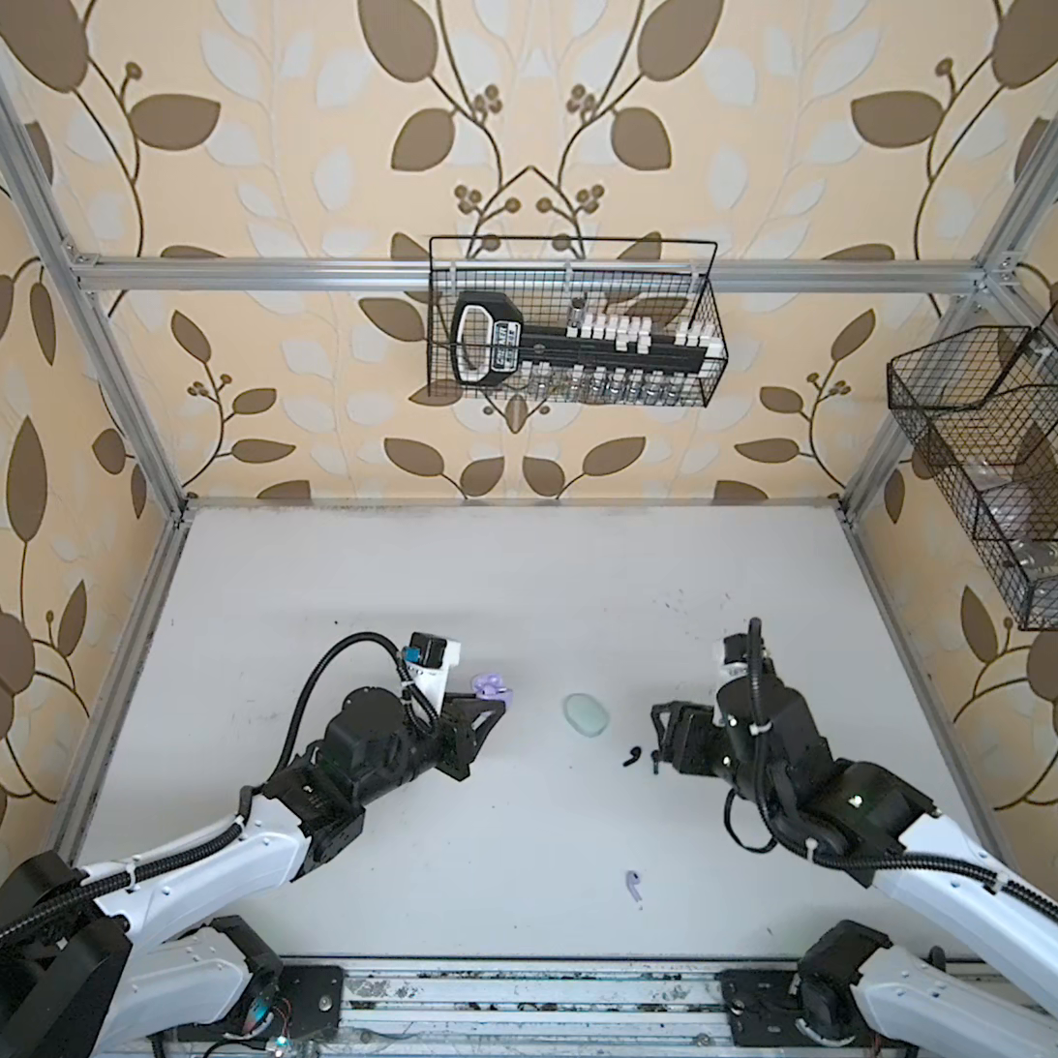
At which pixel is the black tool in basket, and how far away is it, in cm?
(492, 340), 84.7 cm
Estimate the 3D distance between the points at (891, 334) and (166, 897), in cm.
111.2
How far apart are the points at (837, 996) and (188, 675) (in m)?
0.862
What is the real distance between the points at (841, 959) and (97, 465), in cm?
109.9
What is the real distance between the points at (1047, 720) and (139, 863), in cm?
98.8
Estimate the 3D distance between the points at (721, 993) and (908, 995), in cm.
21.5
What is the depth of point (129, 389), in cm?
107.5
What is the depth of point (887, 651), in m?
1.043
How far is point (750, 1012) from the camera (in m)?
0.746
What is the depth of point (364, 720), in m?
0.629
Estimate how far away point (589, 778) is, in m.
0.913
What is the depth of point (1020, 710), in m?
0.897
